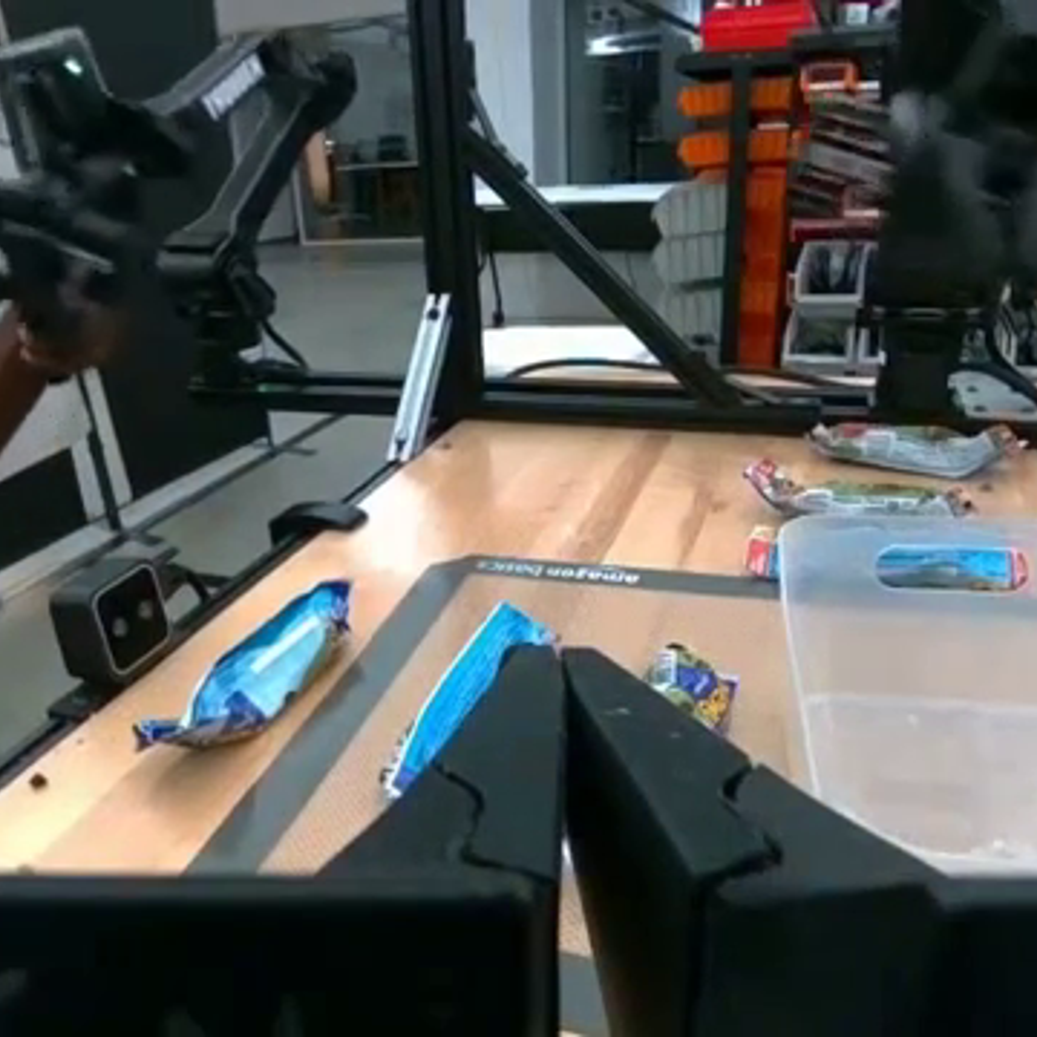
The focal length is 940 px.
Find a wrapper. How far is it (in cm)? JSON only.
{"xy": [263, 675], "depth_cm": 40.4}
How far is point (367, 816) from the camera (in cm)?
34.6
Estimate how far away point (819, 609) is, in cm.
38.7
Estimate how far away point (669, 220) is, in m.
2.933
